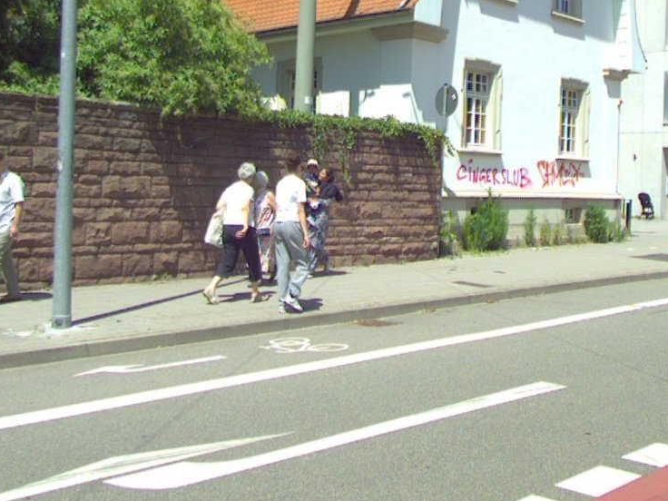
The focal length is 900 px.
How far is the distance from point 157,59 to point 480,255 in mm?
7981

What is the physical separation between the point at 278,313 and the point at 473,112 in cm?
1040

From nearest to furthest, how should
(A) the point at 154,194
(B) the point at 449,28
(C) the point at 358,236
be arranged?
1. (A) the point at 154,194
2. (C) the point at 358,236
3. (B) the point at 449,28

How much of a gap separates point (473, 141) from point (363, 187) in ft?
15.8

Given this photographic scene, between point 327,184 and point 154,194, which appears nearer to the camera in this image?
point 154,194

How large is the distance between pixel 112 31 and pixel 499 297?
647 centimetres

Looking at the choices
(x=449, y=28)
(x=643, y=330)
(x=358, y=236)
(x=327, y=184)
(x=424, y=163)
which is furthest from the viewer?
(x=449, y=28)

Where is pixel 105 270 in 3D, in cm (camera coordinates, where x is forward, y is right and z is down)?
(1180, -300, 25)

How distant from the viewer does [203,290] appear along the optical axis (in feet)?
34.7

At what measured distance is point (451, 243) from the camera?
723 inches

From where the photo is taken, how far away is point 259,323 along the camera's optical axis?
9.73m

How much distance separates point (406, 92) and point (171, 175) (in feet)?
21.5

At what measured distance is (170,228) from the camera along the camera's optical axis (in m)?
12.4

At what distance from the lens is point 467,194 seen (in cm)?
1875

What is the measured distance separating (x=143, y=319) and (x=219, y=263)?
1.64 m

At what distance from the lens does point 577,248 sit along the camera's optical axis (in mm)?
19692

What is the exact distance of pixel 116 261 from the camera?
1190 centimetres

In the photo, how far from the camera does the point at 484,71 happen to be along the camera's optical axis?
63.6 feet

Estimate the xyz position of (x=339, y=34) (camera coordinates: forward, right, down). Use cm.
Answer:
(1864, 12, -436)

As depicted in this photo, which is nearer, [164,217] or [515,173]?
[164,217]

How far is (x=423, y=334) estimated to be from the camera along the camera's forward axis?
9.56m

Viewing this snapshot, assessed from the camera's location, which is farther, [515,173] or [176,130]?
[515,173]

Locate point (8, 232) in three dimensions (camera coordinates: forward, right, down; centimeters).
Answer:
(986, -360, -18)
